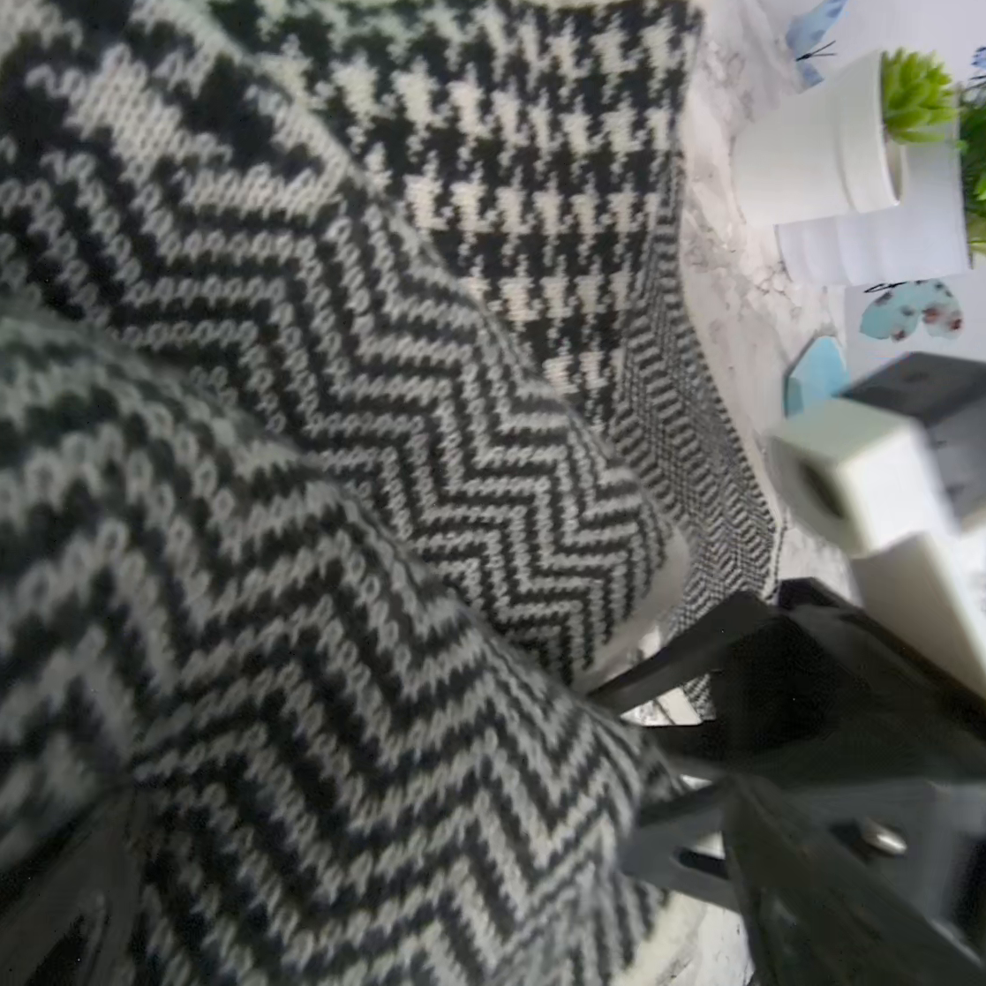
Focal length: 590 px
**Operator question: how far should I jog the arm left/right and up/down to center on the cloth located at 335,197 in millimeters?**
20 to the left; 78 up

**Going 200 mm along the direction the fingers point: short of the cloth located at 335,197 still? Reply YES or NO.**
NO

